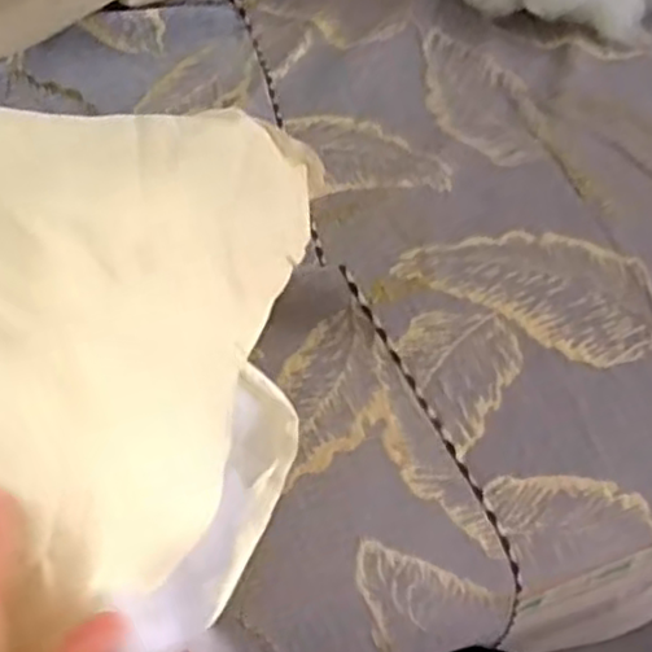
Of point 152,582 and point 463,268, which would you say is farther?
point 463,268

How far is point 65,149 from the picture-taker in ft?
1.421

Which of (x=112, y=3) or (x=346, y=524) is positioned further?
(x=112, y=3)

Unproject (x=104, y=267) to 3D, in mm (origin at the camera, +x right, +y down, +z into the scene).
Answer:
(-107, -27, 400)

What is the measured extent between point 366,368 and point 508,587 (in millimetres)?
164

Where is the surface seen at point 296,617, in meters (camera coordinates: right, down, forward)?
(-0.018, 0.172, 0.478)

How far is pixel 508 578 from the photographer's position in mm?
509

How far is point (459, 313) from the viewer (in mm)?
602

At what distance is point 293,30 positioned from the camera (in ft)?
2.631

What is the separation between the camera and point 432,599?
497 millimetres

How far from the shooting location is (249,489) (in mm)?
459

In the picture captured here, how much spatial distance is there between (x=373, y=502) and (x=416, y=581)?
0.053 m

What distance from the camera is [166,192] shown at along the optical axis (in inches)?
17.63

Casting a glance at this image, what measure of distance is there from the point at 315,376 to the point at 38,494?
26.3 centimetres

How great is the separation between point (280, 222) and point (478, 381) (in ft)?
0.574

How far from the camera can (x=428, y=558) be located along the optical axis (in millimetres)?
500

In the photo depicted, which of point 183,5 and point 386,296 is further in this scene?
point 183,5

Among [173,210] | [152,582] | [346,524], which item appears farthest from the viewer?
[346,524]

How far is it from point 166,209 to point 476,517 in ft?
0.835

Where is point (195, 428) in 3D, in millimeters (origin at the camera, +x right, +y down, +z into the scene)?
(-64, 50, 399)

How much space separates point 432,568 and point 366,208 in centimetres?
28.8

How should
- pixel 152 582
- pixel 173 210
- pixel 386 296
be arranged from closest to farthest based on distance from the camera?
pixel 152 582 < pixel 173 210 < pixel 386 296

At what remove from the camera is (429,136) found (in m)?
0.717
